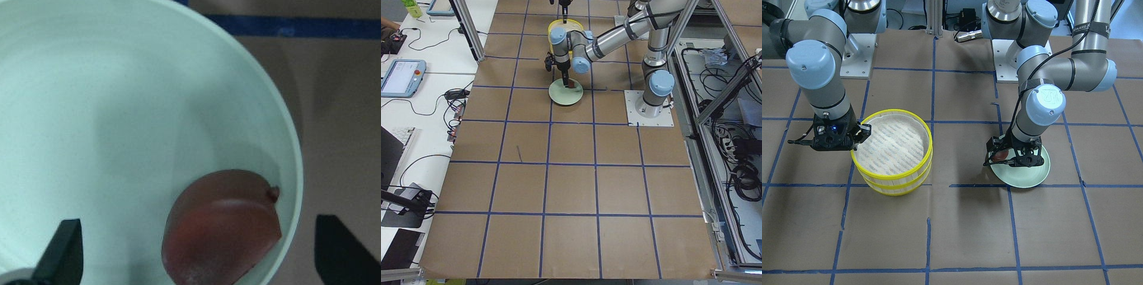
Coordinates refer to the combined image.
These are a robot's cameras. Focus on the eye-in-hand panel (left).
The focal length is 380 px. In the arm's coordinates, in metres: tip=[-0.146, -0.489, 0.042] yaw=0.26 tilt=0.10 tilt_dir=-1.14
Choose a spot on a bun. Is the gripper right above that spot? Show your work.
Bun: pixel (223, 228)
Where the gripper would land: (193, 210)
Offset right in the image ≈ 0.014 m
Offset up in the image ≈ -0.006 m
Image right, in the arm's axes = (cos(yaw), sin(yaw)) = (cos(0.26), sin(0.26)) = (0.966, 0.257)
Image up, in the arm's axes = (-sin(yaw), cos(yaw)) = (-0.257, 0.966)
Move = offset right · image right + offset up · image up = 0.014 · (0.966, 0.257) + (-0.006) · (-0.257, 0.966) = (0.015, -0.002) m
Goal = tip + move = (-0.146, -0.489) + (0.015, -0.002) = (-0.131, -0.491) m
Distance to move = √(0.015² + (-0.002)²) = 0.015 m
Lined up (within 0.02 m)? 0.015 < 0.02, so yes
